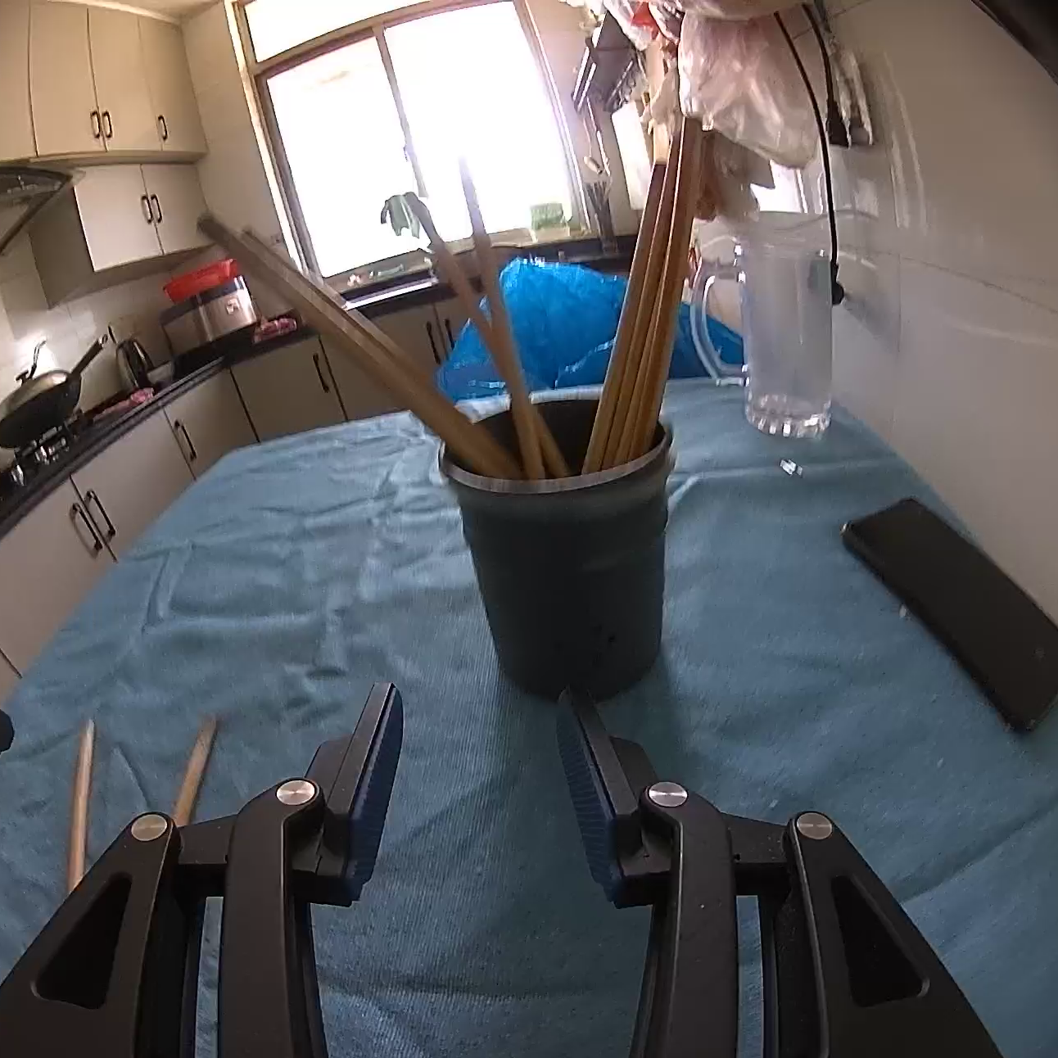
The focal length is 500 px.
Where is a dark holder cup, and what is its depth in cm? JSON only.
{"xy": [565, 556], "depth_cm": 15.2}
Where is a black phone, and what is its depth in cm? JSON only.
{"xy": [902, 544], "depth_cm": 20.3}
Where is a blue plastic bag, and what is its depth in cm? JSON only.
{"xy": [565, 308], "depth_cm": 67.7}
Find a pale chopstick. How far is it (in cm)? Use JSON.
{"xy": [187, 796], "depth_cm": 18.6}
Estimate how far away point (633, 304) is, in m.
0.164
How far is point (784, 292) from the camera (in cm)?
27.9
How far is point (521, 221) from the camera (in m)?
1.604
